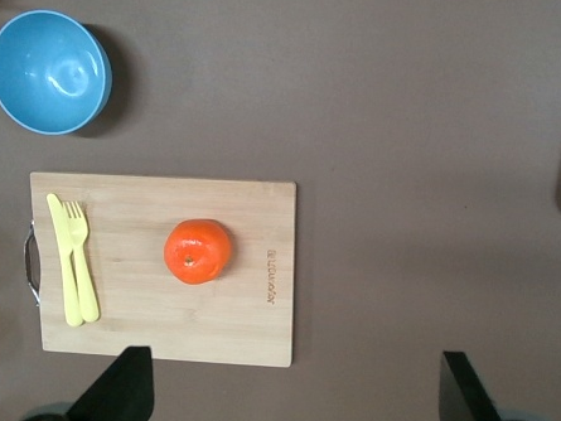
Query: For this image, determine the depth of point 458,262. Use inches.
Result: 23.1 in.
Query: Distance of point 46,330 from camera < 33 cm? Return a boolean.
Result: False
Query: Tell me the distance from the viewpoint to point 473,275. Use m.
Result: 0.588 m.
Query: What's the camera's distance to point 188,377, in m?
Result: 0.668 m.
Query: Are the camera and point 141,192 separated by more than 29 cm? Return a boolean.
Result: True
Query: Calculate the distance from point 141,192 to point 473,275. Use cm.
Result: 42.1 cm.
